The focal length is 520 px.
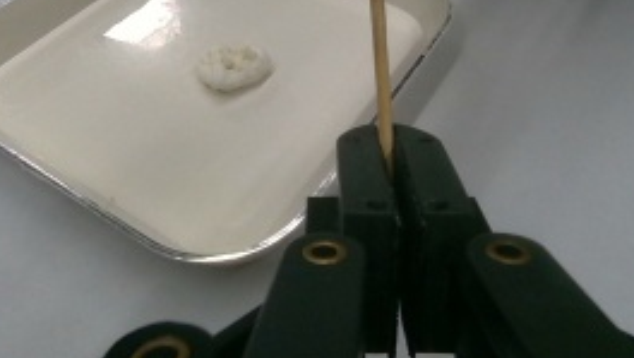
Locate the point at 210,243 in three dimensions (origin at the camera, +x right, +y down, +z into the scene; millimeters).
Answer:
(-32, 19, 157)

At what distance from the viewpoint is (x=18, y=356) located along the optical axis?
5.56 inches

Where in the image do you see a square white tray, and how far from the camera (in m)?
(118, 140), 0.180 m

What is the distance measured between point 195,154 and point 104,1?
0.099m

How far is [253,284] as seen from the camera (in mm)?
151

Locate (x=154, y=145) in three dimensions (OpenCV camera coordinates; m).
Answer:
(-0.055, -0.012, 0.178)

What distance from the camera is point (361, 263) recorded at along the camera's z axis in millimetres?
68

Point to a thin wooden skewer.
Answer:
[380, 54]

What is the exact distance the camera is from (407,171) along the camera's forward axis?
3.37 inches

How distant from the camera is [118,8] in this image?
0.221 m

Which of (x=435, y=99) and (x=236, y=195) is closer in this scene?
(x=236, y=195)

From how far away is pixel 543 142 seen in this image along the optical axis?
178 millimetres

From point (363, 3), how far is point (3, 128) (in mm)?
147

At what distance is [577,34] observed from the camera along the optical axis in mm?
210

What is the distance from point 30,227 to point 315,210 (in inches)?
4.68

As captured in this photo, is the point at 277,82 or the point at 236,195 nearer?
the point at 236,195

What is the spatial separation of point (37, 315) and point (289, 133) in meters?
0.092

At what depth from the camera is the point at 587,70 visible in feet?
0.648

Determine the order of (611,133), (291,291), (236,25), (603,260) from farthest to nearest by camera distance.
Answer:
(236,25) > (611,133) > (603,260) > (291,291)
